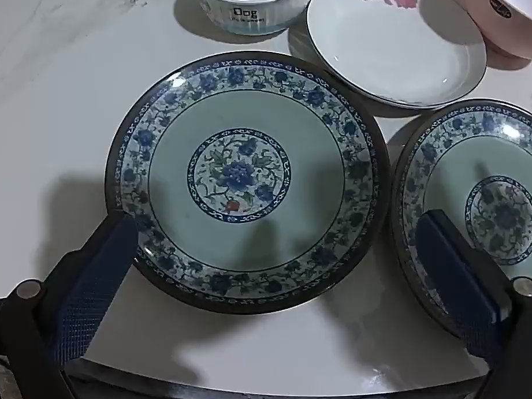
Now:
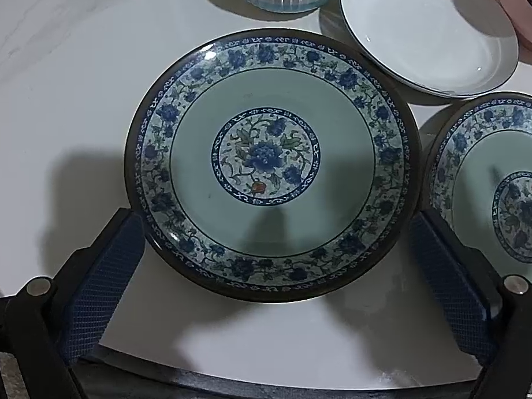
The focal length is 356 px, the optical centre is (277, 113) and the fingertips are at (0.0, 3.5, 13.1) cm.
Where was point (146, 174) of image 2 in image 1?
[125, 197]
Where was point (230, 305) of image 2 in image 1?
[210, 318]
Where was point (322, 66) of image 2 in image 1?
[290, 85]
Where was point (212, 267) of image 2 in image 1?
[191, 283]
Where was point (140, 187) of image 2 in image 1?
[121, 209]
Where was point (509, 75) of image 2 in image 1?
[477, 83]
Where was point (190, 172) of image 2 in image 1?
[168, 194]
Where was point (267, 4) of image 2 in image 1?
[236, 28]
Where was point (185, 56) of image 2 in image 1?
[159, 82]
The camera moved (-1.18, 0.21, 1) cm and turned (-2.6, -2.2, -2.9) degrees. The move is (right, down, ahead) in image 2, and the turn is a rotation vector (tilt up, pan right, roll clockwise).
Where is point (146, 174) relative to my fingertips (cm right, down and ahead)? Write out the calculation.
Match in image 1: (125, 197)
Lens distortion: too large to triangulate
Estimated depth ≈ 22.2 cm
Right of the camera ≈ -8.7 cm
Down from the camera ≈ 4.1 cm
Offset = (right, down, depth) - fingertips = (-8.7, 4.1, 22.2) - (0.0, 3.5, 13.1) = (-8.7, 0.6, 9.1) cm
Between the fingers? no
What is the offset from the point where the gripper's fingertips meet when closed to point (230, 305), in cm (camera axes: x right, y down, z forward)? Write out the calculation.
Match in image 1: (210, 318)
Lens distortion: too large to triangulate
Estimated depth ≈ 19.5 cm
Right of the camera ≈ -2.9 cm
Down from the camera ≈ 11.8 cm
Offset = (right, down, depth) - fingertips = (-2.9, 11.8, 19.5) - (0.0, 3.5, 13.1) = (-2.9, 8.3, 6.4) cm
Between the fingers? no
